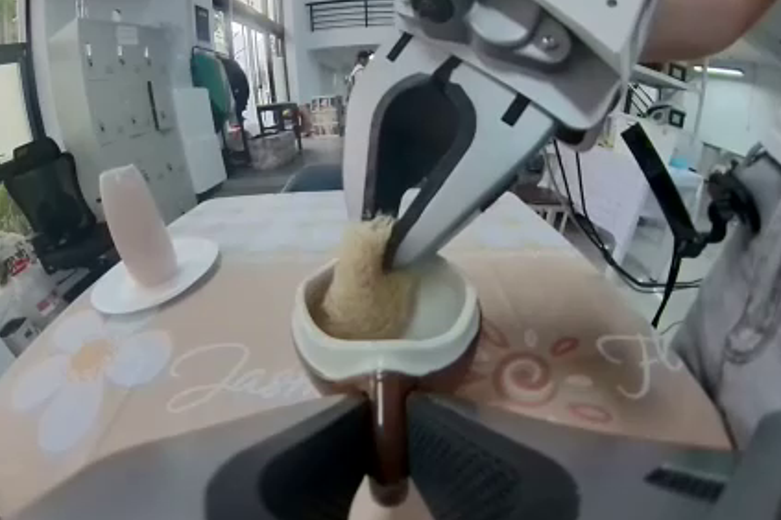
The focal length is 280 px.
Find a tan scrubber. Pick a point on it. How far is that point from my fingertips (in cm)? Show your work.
Where the fingertips would meet: pixel (405, 385), depth ≈ 11.0 cm
Tan scrubber: pixel (368, 303), depth ≈ 13.5 cm
Ahead = object depth - fingertip depth = 13.5 - 11.0 = 2.5 cm
Right of the fingertips ≈ -1.7 cm
Down from the fingertips ≈ -3.1 cm
Total distance = sqrt(ahead^2 + right^2 + down^2) = sqrt(2.5^2 + (-1.7)^2 + (-3.1)^2) = 4.3 cm
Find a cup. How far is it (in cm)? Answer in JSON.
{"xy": [143, 240], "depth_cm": 23.2}
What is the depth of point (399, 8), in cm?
10.0
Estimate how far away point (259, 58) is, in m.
3.687
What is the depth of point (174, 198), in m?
1.980
